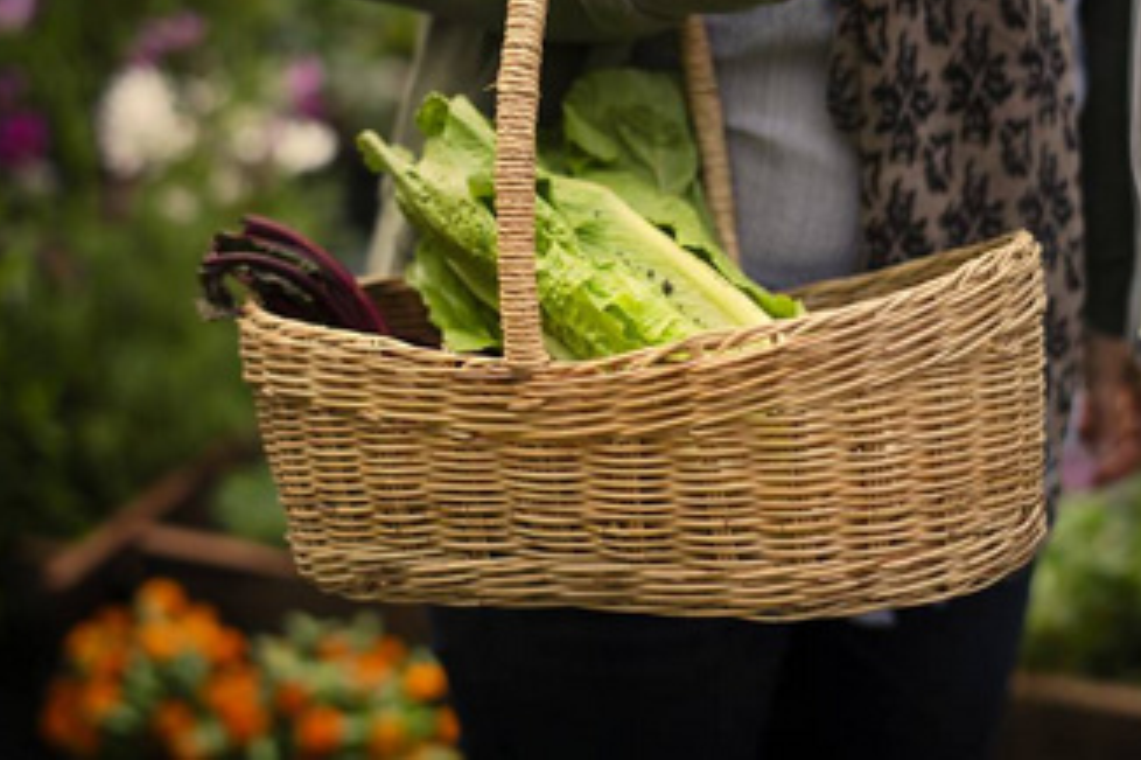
Prompt: I'd like to know the distance between the surface at x=925, y=68 and the wicker basket at x=663, y=429. (in feet) Round it. Don't use digits.
Response: One foot.

Prompt: How far back from the lens is the leafy green vegetable at x=575, y=229 in feet? Round it. Don't use digits.
Response: Five feet.

Prompt: which is nearer, the wicker basket or the surface at x=925, y=68
Response: The wicker basket.

Prompt: Depth to the basket handle, please. (in feet) Round it. Don't use digits.
Response: Four feet.

Prompt: depth of the surface at x=285, y=358
(in feet) Round it. Don't use digits.
Response: Five feet.

Prompt: Along the viewing direction, how far away is the surface at x=698, y=387 in feet? Round it. Don't use digits.
Response: Four feet.

Prompt: Depth reading at the surface at x=1023, y=369 in feet? Round it. Don't use digits.
Response: Five feet.

